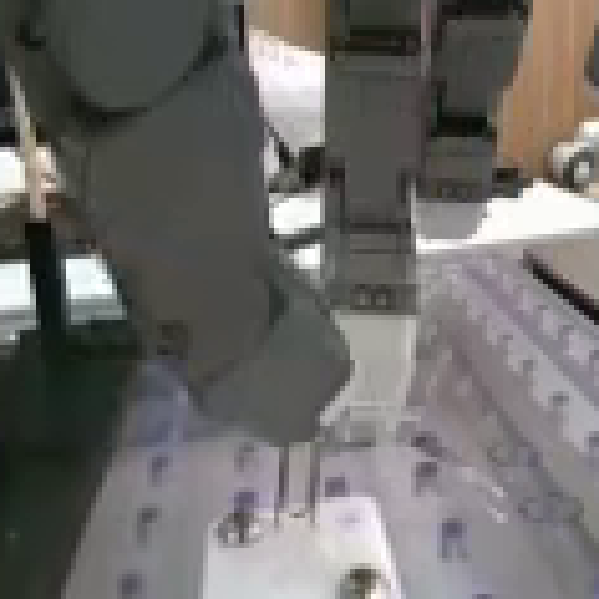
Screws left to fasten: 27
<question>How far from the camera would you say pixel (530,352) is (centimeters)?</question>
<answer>~24.7 centimetres.</answer>
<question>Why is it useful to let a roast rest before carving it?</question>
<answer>Resting helps the meat keep more of its juices when it is cut.</answer>
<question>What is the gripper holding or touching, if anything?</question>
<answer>It doesn't clearly hold anything, though the near fingertip is at or just above some thin metal prongs and may be touching them.</answer>
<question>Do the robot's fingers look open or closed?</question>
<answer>They look at least partly open, with a gap between the near finger and the ones further back.</answer>
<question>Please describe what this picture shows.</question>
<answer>A blurry close-up shows dark grey robot fingers above a white plate with shiny screw heads and thin metal prongs, on a pale surface with purple marks, with wood-coloured panels behind.</answer>
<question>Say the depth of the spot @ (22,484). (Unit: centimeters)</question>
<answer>~19.3 centimetres.</answer>
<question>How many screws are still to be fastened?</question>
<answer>There are 27 screws left to fasten.</answer>
